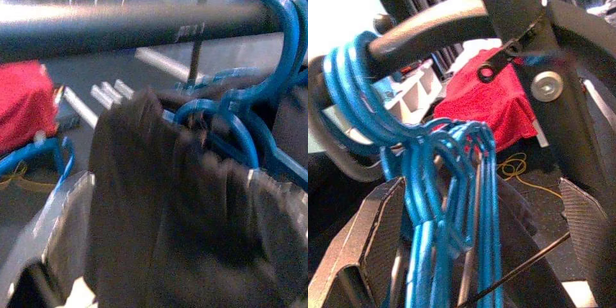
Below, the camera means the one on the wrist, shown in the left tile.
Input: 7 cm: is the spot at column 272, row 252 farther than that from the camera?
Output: Yes
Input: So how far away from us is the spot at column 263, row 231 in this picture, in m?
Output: ~0.095 m
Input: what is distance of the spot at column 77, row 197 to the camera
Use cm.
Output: ~8.7 cm
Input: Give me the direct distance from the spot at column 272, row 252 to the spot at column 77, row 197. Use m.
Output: ~0.068 m
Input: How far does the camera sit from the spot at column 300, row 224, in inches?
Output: ~3.0 in
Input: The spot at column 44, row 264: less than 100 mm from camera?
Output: Yes
